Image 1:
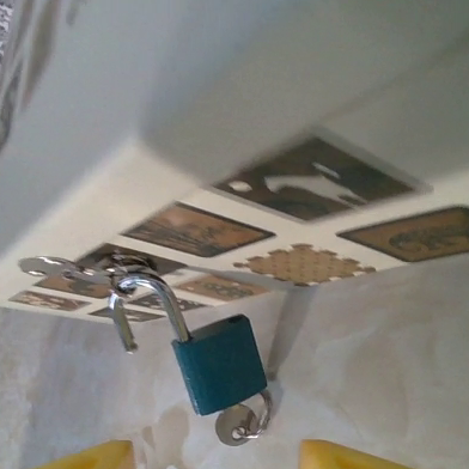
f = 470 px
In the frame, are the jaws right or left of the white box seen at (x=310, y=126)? left
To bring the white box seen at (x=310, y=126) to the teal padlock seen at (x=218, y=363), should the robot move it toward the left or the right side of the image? left
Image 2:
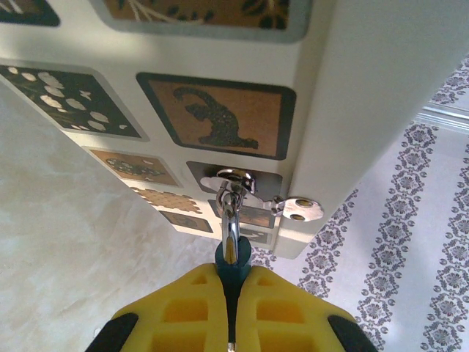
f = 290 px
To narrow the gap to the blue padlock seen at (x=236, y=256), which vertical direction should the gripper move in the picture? up
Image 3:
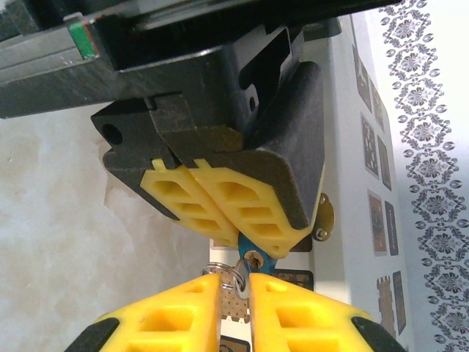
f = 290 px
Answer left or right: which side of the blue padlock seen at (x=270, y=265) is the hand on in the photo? left
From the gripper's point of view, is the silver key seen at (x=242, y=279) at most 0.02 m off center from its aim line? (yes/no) yes
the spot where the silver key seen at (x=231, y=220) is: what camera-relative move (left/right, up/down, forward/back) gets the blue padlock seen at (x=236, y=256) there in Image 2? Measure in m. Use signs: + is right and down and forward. -0.001, -0.011, -0.002
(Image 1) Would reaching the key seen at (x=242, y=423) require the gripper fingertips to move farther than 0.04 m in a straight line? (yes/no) yes
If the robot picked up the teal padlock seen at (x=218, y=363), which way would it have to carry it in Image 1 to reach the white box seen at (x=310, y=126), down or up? up
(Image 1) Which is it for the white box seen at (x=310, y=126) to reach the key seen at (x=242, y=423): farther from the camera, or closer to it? farther
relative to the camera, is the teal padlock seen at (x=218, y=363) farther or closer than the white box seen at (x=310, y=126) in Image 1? farther
